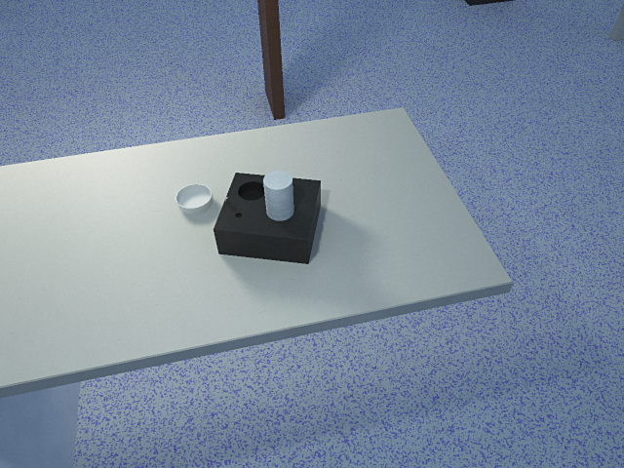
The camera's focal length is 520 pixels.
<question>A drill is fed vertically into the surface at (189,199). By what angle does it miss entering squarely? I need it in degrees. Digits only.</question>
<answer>1</answer>
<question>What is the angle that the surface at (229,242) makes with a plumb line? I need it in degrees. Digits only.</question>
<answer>0</answer>
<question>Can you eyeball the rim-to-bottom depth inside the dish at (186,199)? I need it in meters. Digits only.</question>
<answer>0.015</answer>
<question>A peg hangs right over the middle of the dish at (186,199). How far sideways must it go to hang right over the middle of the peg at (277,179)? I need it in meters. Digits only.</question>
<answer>0.185</answer>
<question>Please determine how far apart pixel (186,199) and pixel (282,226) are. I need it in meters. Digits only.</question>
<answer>0.232</answer>
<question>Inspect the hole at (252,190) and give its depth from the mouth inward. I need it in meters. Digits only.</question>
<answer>0.021</answer>
